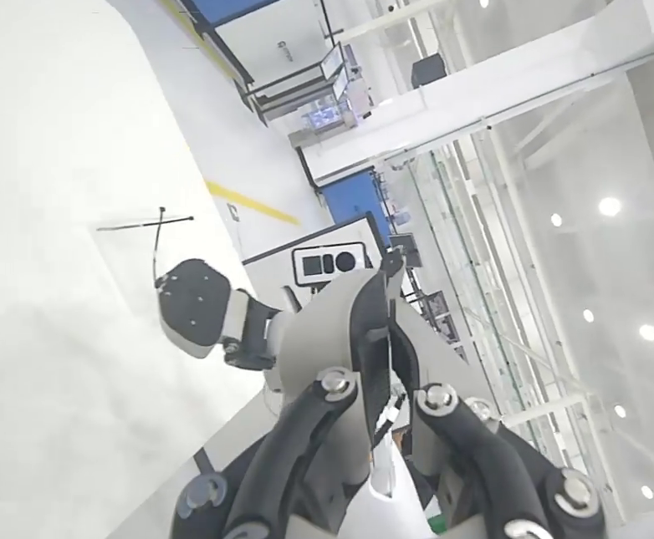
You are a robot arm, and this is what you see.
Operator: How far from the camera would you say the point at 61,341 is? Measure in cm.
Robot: about 30.8 cm
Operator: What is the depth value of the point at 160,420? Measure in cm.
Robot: about 36.5 cm
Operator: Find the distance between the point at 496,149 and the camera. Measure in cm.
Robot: about 403.6 cm
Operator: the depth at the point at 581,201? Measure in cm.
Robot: about 313.3 cm
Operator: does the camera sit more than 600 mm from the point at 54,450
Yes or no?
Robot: no
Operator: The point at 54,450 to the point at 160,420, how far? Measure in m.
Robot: about 0.106 m
